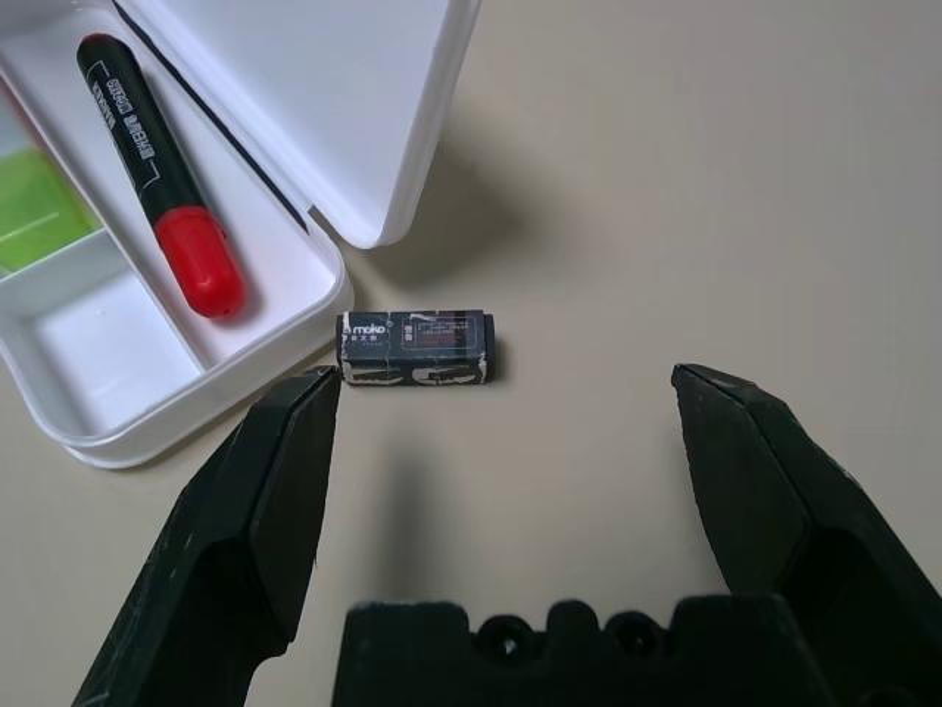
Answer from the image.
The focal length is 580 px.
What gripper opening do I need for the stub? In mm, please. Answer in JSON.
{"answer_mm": 20}
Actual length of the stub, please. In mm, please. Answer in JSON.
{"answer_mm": 41}
